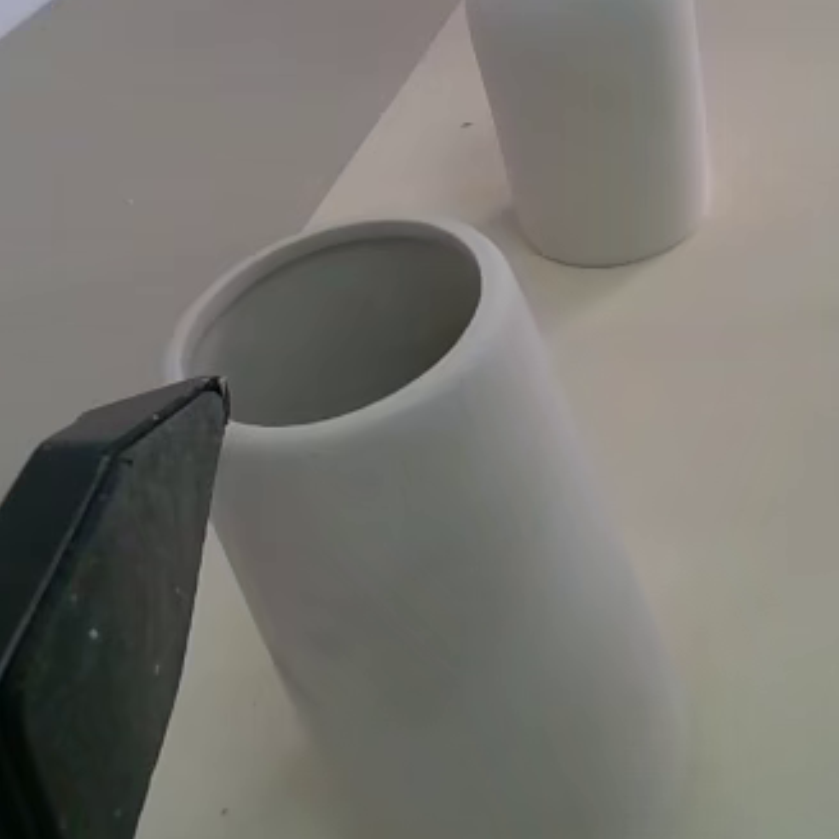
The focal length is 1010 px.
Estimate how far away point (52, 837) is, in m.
0.065
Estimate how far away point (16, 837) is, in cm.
6.3
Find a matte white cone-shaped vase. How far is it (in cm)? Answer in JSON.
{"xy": [423, 569], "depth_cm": 16.3}
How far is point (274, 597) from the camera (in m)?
0.164
